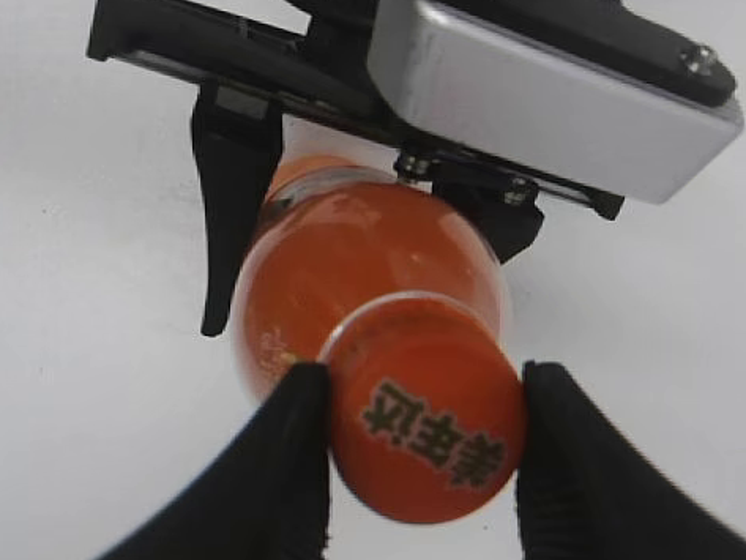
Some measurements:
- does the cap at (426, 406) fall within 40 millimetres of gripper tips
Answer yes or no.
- yes
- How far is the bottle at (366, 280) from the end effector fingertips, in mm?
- approximately 31 millimetres
